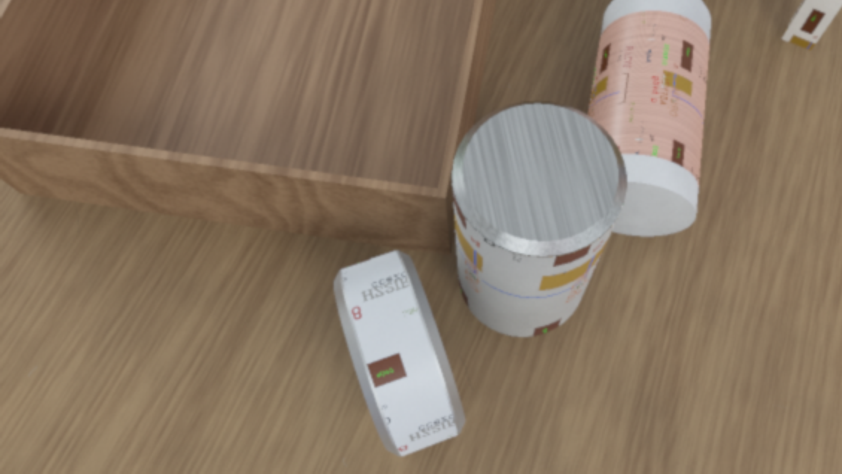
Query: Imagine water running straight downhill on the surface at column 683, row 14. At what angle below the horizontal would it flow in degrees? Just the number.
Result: 18
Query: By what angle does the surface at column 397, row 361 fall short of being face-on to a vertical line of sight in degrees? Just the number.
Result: 20
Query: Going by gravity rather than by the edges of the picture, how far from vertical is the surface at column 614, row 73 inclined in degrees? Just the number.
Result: 44
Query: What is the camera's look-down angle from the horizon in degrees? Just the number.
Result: 67
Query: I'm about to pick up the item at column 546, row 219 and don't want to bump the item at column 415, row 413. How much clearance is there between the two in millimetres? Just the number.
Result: 21
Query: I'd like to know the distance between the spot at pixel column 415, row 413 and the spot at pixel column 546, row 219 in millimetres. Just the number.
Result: 93
